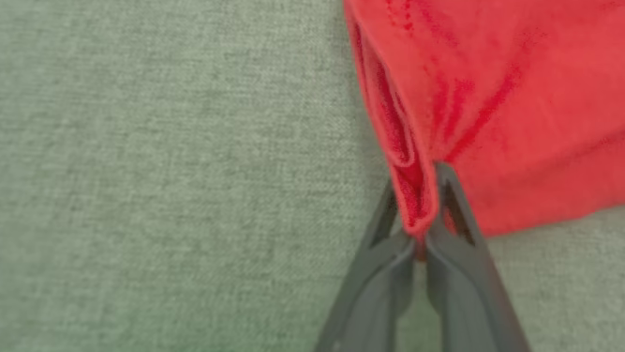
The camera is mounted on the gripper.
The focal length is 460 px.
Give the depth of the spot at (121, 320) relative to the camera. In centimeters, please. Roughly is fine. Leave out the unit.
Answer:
11
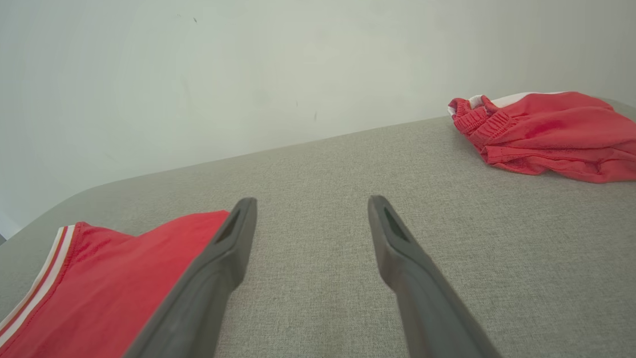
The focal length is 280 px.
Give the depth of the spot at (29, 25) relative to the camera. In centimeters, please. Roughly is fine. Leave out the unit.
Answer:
62
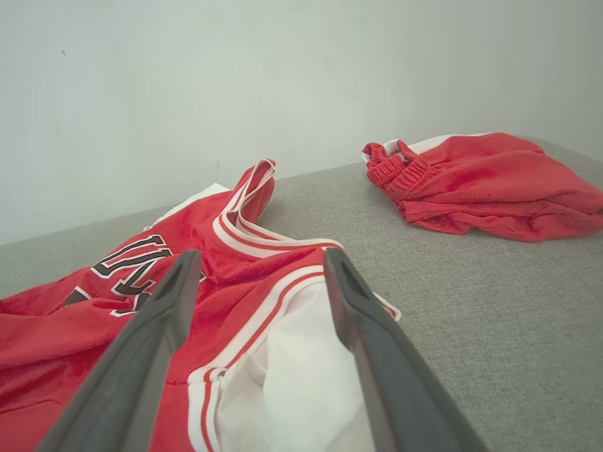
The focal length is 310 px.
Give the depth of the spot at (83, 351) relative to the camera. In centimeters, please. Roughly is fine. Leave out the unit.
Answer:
17
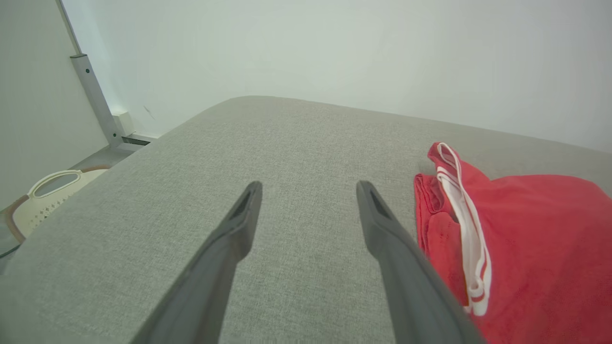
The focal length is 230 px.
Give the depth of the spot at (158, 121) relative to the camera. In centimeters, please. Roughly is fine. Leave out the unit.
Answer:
82
